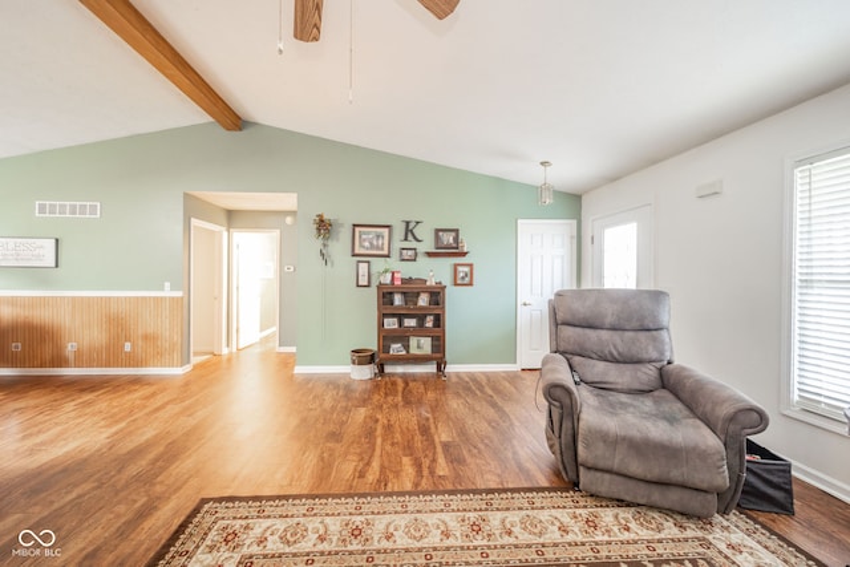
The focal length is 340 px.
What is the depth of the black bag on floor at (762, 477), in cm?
174.7
